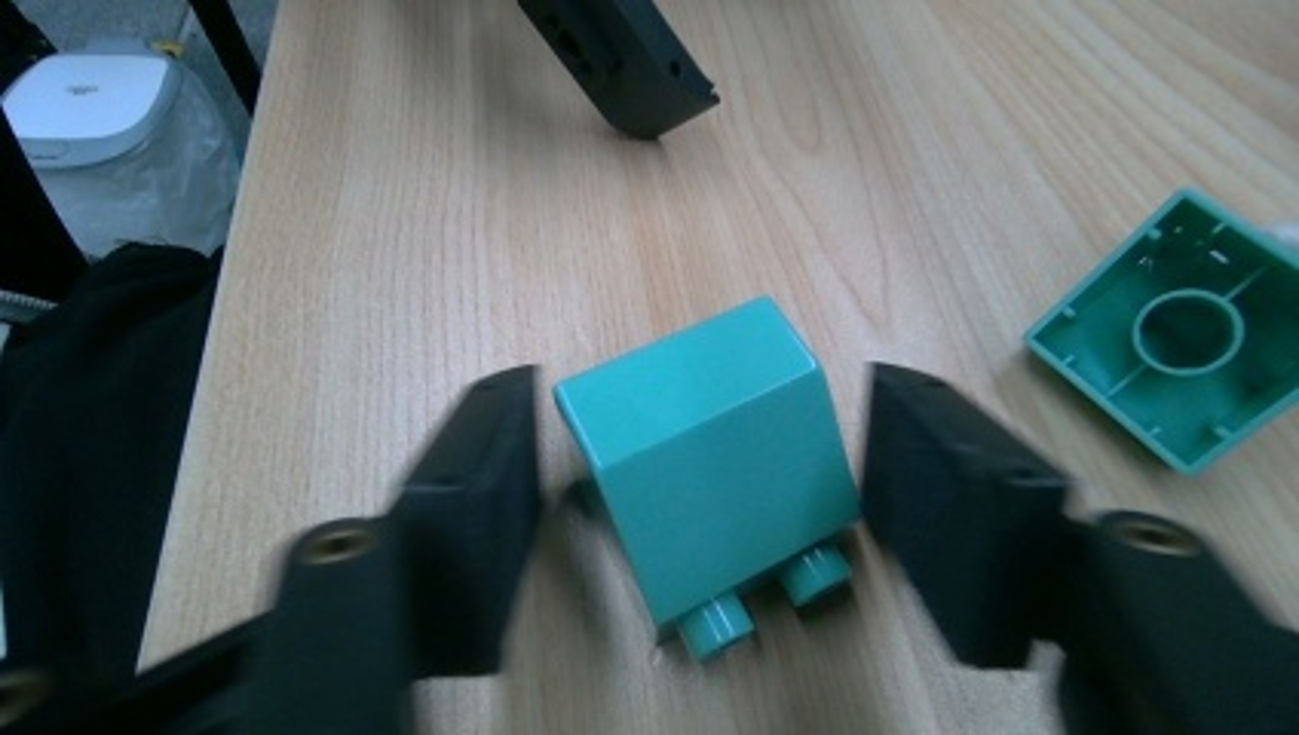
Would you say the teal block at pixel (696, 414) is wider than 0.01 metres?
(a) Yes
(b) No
(a)

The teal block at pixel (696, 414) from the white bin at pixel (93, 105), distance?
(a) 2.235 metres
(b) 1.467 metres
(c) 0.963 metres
(c)

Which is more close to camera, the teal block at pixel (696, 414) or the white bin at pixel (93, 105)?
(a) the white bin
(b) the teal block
(b)

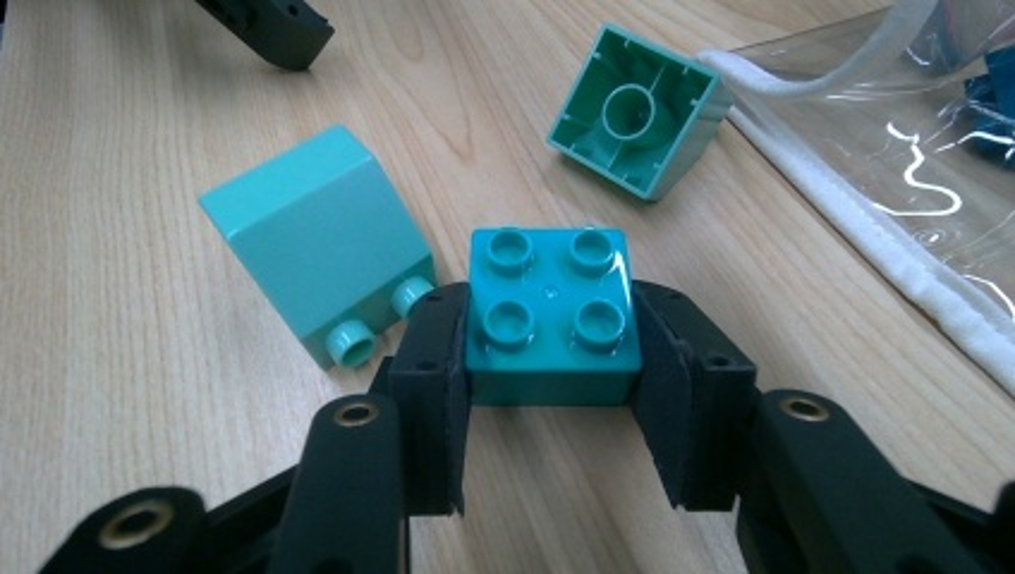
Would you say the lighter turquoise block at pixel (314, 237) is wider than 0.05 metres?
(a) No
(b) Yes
(a)

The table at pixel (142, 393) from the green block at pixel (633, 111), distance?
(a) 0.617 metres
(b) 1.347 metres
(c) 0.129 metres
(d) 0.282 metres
(c)

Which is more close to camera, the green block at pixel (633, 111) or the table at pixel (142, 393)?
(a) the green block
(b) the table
(b)

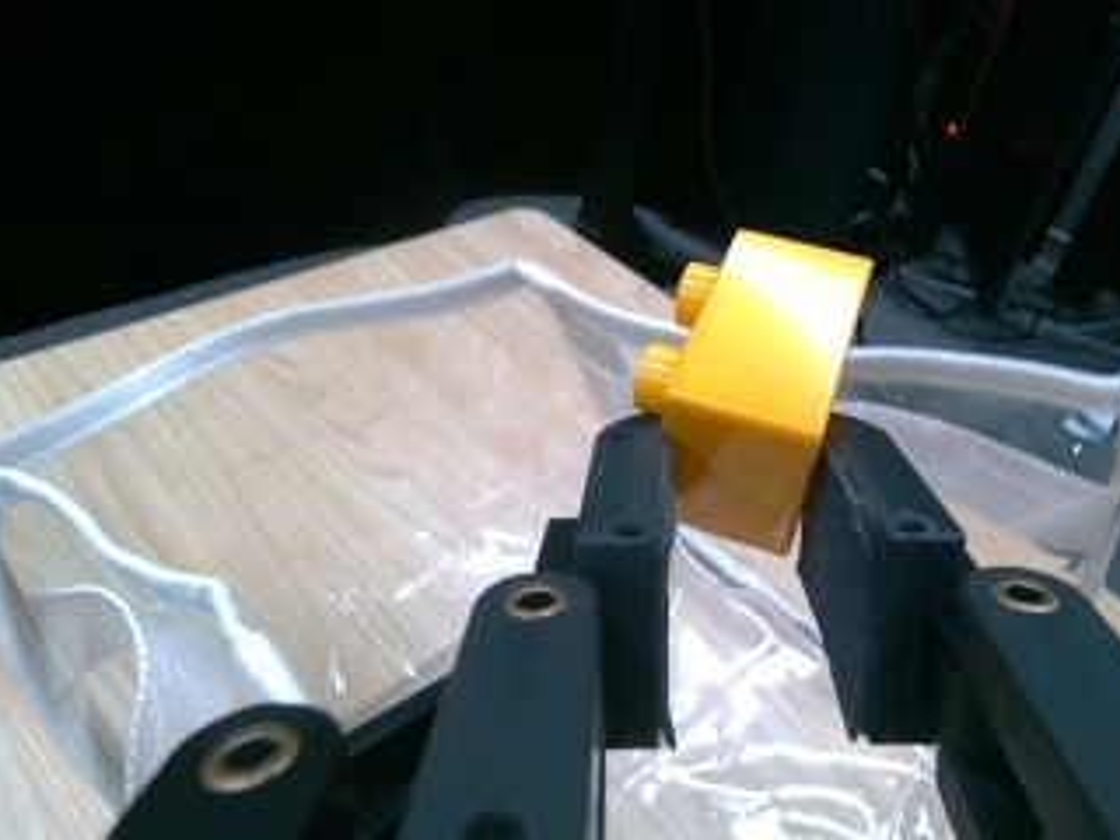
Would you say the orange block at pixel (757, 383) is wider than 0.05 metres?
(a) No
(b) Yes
(a)

